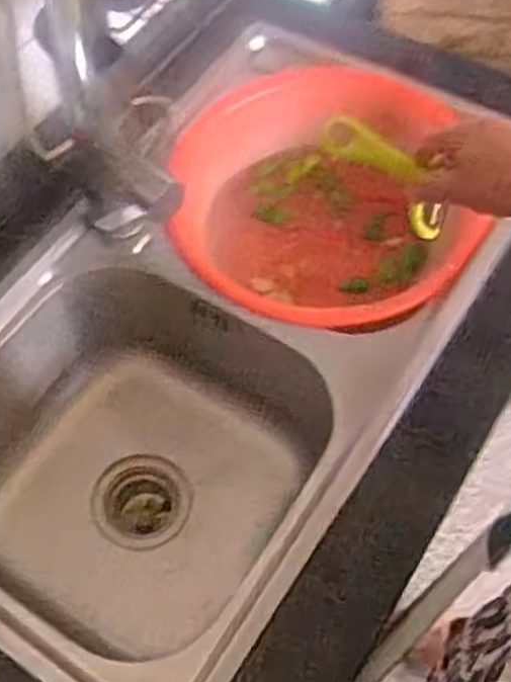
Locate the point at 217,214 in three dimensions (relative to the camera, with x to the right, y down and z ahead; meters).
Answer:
(-0.045, -0.145, 0.892)

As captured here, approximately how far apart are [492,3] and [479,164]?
799 millimetres

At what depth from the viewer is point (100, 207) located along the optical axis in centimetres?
80.9

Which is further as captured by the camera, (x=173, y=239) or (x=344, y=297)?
(x=344, y=297)

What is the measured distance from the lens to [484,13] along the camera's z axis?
1.27m

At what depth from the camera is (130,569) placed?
81.2 centimetres

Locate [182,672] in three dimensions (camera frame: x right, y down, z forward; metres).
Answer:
(-0.057, 0.259, 0.589)

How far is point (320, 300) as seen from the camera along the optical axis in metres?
0.89

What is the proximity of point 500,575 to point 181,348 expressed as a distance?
0.40 meters

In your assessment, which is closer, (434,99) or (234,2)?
(434,99)

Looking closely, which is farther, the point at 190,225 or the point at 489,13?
the point at 489,13

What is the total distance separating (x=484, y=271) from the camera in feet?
2.48

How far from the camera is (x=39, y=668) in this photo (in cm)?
56.9

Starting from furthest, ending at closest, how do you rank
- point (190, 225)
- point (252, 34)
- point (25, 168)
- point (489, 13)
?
point (489, 13) > point (252, 34) > point (190, 225) > point (25, 168)

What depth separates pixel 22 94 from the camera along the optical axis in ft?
2.42

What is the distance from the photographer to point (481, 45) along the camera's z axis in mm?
1271

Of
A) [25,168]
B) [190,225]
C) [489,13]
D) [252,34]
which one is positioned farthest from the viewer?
[489,13]

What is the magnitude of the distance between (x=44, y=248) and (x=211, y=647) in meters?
0.43

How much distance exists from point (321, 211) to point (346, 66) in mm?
174

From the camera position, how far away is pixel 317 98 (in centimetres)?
93.1

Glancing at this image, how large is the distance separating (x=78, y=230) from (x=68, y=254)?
0.03 metres

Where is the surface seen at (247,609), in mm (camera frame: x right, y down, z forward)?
(-7, 218, 616)

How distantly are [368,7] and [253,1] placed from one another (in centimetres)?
39.9
